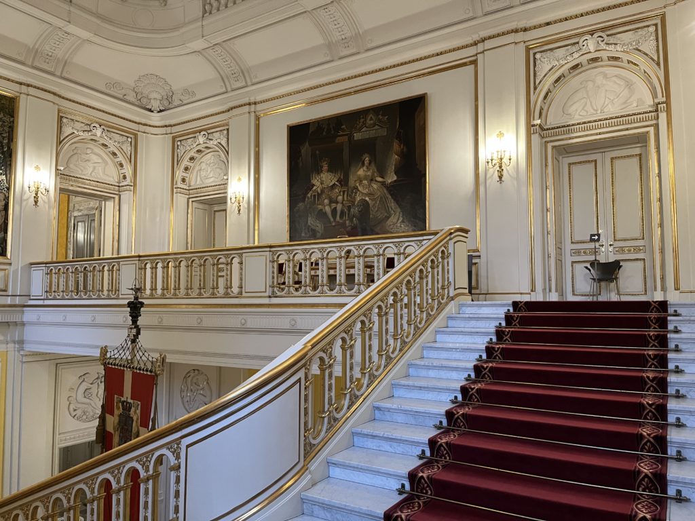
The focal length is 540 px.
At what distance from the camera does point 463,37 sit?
28.6ft

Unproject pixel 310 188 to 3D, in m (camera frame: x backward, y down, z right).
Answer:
(-10.08, -1.34, -0.69)

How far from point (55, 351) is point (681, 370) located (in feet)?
30.3

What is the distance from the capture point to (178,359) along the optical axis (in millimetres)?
7891

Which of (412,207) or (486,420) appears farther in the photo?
(412,207)

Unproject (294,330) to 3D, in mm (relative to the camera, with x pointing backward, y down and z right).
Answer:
(-6879, 888, -674)

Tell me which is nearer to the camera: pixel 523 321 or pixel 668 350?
pixel 668 350

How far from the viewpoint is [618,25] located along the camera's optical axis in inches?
298

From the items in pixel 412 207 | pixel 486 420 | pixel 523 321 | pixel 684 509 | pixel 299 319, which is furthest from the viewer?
pixel 412 207

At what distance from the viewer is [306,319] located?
6.77 m

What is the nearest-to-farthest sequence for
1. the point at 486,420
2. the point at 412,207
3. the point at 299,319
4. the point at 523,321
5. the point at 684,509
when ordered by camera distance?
the point at 684,509, the point at 486,420, the point at 523,321, the point at 299,319, the point at 412,207

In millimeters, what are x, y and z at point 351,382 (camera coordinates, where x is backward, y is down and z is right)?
(-4324, 968, 30)

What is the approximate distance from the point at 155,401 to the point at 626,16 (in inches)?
308

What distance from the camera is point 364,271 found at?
252 inches

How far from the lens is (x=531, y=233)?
25.9 feet

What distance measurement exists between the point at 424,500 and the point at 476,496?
1.04 feet

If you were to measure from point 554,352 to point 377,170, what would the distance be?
17.6 ft

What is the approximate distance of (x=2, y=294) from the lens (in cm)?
951

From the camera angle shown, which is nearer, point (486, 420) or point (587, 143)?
point (486, 420)

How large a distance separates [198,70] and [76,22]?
238 centimetres

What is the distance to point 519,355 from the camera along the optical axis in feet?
16.1

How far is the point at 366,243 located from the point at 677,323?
3284mm

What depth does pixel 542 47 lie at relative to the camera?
812 cm
